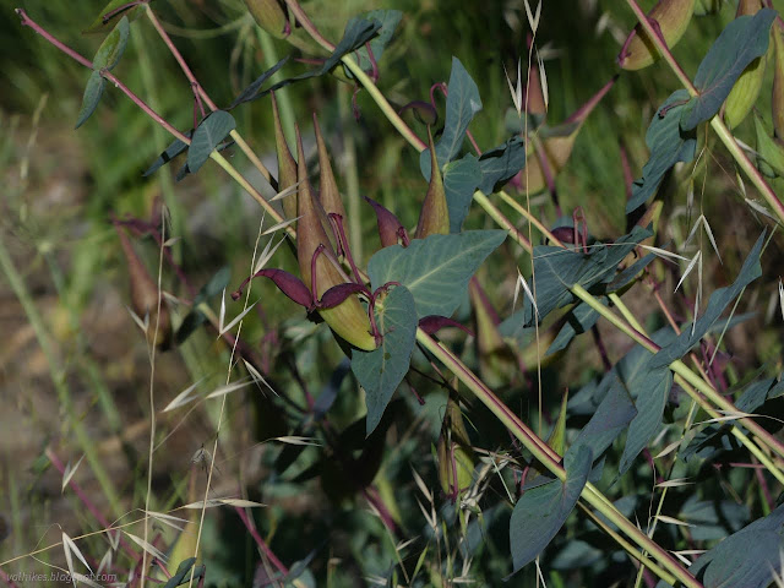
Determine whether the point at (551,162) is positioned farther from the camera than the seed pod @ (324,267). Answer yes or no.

yes

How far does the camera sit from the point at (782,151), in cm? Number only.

62.3

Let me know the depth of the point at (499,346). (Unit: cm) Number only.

68.6

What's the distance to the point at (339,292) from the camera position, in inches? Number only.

19.5

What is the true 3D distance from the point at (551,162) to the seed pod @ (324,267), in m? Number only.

0.250

